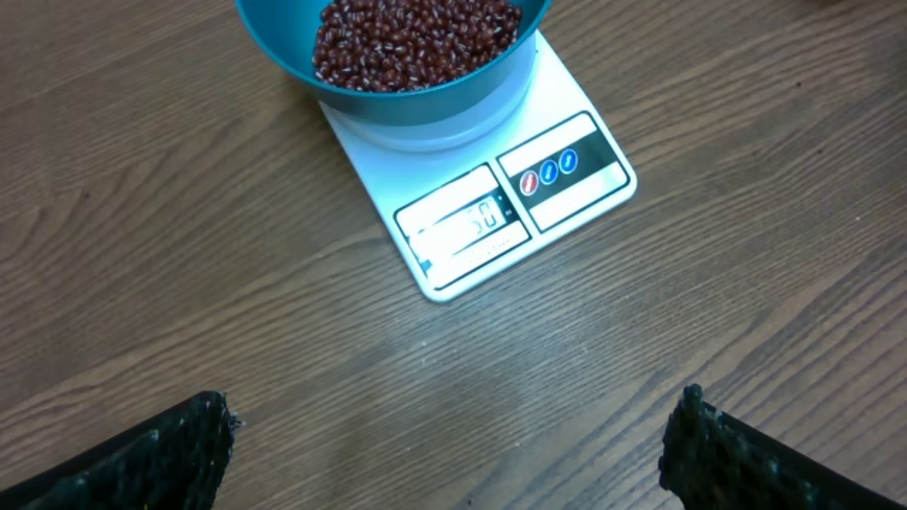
Compared with the fingertips, the white scale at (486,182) sits off to the side by 0.8 inches to the right.
In the pointing direction, the distance still to close between the jaws and the white scale is 8.1 inches.
